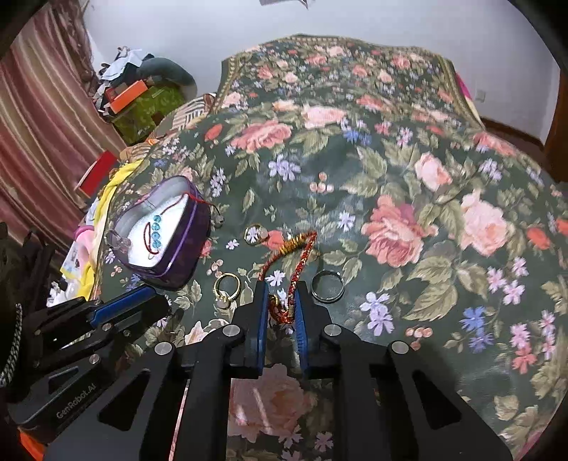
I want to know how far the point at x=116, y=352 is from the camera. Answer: 82 millimeters
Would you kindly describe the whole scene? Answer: A black robotic gripper reaches over a bed covered with dark floral fabric. A red and gold bracelet-like item, some small round items and a purple container with jewellery-like pieces in it are on the bed. Behind it are a pale wall, a brownish-pink curtain and a pile of assorted belongings.
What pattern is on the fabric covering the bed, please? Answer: Flowers and leaves
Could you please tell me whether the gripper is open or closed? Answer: The gripper looks closed or nearly closed, with its two fingertips close together.
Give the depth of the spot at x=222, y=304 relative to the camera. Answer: 146 millimeters
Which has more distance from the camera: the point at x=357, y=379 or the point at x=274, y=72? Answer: The point at x=274, y=72
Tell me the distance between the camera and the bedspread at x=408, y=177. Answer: 151 millimeters
